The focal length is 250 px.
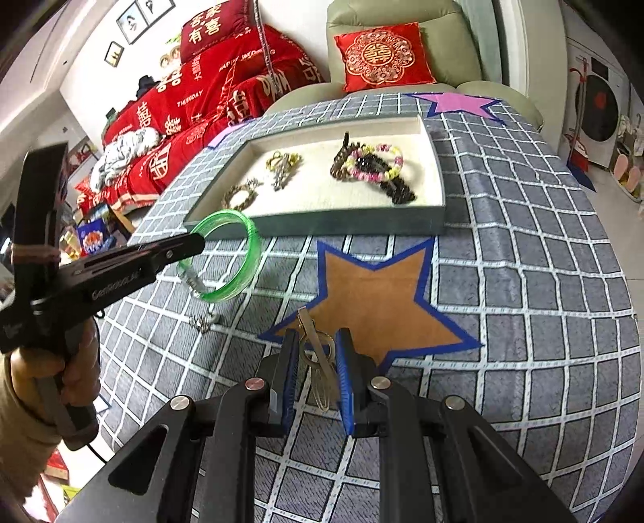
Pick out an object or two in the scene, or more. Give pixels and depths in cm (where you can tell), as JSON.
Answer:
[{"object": "bangle", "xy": [249, 250]}, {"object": "gold hair clip", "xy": [317, 354]}, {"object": "tray", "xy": [342, 225], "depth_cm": 21.3}]

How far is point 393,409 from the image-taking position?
0.062 meters

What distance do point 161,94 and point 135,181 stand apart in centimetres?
81.4

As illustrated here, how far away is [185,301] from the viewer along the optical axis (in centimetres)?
24.2

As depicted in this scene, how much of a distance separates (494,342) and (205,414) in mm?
171

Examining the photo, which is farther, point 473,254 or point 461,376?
point 473,254

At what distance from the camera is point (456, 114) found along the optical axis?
1.038ft

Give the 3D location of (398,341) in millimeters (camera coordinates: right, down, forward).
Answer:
(56, 45, 159)

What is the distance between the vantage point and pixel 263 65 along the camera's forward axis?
2.877 feet

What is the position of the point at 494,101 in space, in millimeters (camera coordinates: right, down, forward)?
(384, -373, 326)

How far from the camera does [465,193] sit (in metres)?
0.213

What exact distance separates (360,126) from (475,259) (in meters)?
0.258

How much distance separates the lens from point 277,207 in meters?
0.276

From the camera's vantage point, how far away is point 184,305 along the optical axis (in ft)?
0.789

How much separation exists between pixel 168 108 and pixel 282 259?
2.149 meters

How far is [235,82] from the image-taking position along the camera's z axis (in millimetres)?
855

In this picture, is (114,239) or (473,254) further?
(114,239)

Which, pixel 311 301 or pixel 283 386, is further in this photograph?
pixel 311 301
